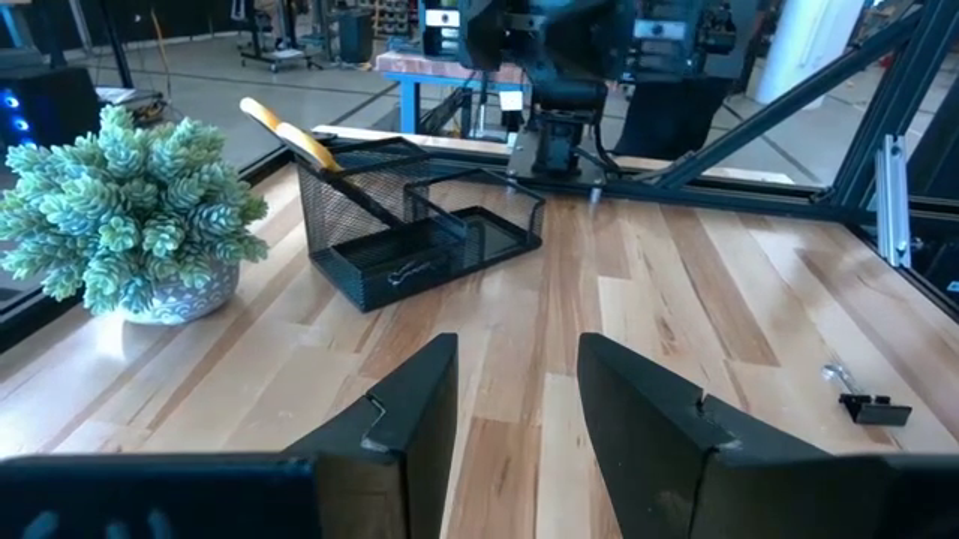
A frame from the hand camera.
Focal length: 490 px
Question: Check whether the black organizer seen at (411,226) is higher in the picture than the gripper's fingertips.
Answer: yes

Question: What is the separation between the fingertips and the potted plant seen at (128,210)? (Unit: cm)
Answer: 28.9cm

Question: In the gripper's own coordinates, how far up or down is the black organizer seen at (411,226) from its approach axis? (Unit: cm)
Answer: down: 5.9cm

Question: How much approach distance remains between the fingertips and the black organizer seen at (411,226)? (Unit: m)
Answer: 0.350m

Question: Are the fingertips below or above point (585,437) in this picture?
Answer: above

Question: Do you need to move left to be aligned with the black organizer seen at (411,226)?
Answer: yes

